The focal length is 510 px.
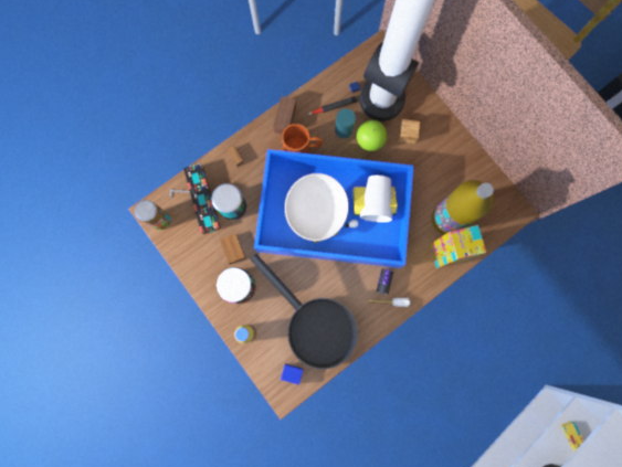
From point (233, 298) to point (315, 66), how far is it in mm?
1549

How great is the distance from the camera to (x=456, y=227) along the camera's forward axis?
1260mm

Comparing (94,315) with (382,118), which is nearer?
(382,118)

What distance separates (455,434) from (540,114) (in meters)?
1.540

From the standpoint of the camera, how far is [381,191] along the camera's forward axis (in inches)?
51.29

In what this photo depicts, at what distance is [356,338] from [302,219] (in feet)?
1.080

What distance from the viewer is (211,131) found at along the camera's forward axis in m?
2.390

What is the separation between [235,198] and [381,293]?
443 millimetres

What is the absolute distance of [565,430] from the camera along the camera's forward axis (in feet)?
6.148

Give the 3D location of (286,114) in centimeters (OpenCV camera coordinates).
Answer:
(-6.5, -32.1, 137.8)

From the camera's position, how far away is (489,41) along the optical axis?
42.85 inches

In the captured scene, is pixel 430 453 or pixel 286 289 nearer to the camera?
pixel 286 289

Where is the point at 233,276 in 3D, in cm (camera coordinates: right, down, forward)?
(-18.8, 10.5, 125.0)

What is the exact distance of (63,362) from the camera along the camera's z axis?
221.7cm

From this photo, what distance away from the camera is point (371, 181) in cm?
132.0

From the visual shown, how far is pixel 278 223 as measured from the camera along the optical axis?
1.368m

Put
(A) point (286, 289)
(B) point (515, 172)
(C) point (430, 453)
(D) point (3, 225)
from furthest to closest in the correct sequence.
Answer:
1. (D) point (3, 225)
2. (C) point (430, 453)
3. (B) point (515, 172)
4. (A) point (286, 289)
